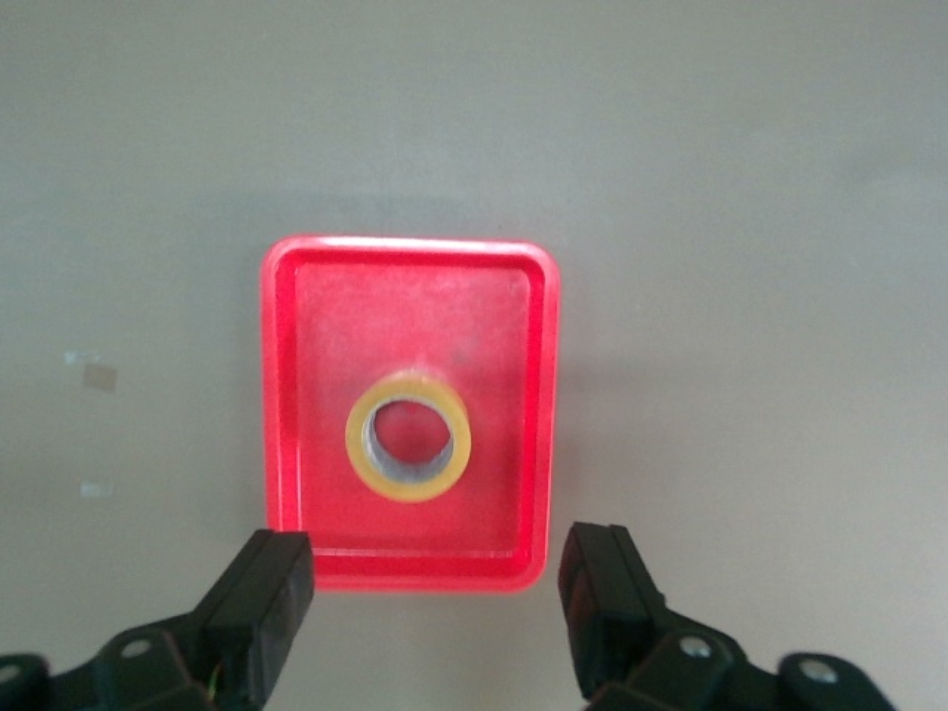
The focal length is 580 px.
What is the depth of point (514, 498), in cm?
56.8
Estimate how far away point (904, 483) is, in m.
0.576
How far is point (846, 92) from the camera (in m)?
0.520
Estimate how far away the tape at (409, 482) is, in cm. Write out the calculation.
Real span: about 11.5 cm
Opposite edges: (408, 372), (408, 501)
Apparent span = 501 - 372 = 129 px
Distance = focal length * real span / apparent span = 580 * 11.5 / 129 = 51.7 cm
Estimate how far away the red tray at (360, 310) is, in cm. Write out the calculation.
Real span: about 32.9 cm
Opposite edges: (402, 589), (412, 239)
Apparent span = sqrt((412 - 402)^2 + (589 - 239)^2) = 350 px
Distance = focal length * real span / apparent span = 580 * 32.9 / 350 = 54.5 cm
